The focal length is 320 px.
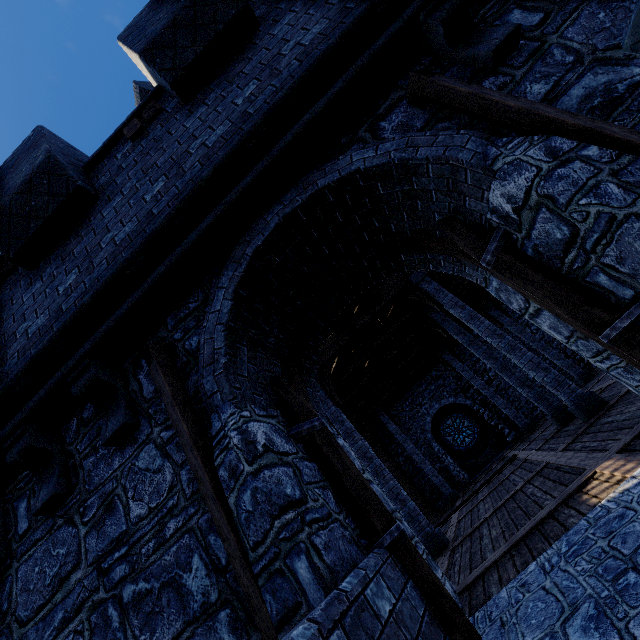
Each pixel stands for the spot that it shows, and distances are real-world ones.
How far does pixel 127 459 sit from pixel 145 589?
1071mm

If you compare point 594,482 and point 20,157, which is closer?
point 594,482

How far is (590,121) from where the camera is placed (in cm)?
222

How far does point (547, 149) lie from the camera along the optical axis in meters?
2.23

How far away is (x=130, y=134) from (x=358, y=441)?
8140mm

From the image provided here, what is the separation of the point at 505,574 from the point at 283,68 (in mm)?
6062

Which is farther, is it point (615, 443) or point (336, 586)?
point (615, 443)

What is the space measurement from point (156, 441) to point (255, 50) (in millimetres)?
4540

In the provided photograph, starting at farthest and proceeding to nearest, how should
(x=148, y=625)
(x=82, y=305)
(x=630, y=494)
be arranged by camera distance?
(x=82, y=305) > (x=630, y=494) > (x=148, y=625)

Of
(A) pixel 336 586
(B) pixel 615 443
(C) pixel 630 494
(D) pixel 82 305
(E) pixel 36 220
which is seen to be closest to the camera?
(A) pixel 336 586

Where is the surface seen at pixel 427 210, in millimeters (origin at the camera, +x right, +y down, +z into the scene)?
(1153, -1175, 3434)

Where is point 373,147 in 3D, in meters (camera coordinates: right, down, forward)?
(0.51, -1.65, 3.06)

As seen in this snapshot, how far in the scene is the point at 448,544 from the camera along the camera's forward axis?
7238 mm

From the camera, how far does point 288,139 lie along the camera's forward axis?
312 centimetres

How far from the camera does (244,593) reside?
212 cm

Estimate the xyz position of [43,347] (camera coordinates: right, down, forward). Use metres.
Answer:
(-2.93, 0.29, 3.39)

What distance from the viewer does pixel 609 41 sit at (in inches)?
100

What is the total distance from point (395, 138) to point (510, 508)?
650cm

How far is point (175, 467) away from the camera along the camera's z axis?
2.82 metres

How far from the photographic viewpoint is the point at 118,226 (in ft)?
12.3

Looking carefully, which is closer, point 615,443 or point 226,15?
point 226,15

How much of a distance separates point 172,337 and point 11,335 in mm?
2208

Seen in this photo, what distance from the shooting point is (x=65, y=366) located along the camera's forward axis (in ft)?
10.8
